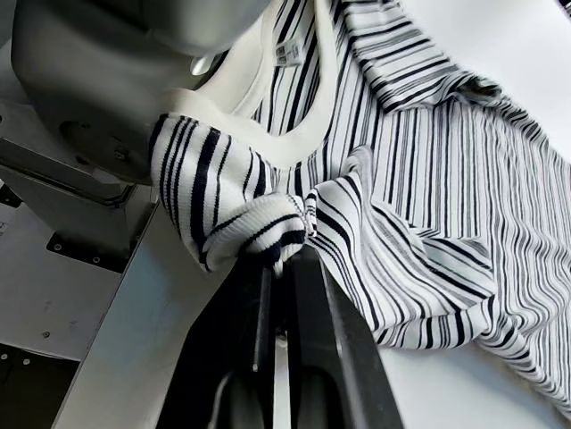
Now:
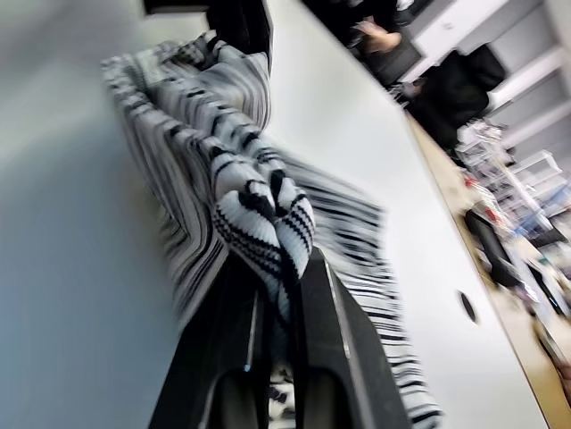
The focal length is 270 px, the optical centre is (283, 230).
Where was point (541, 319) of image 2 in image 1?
out of view
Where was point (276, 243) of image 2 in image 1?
moved
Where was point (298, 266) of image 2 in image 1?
moved
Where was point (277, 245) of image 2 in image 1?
moved
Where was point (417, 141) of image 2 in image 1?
out of view
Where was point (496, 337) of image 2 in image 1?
out of view
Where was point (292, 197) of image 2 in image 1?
moved
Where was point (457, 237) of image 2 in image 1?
out of view
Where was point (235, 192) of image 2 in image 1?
moved
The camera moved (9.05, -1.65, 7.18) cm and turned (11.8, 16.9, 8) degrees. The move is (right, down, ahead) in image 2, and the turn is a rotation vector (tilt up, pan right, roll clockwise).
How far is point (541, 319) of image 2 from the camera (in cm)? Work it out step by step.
Same point in image 1: out of view, so can't triangulate
Estimated depth ≈ 65.3 cm
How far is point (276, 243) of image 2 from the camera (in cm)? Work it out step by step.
Same point in image 1: it moved, so can't triangulate
Estimated depth ≈ 6.3 cm
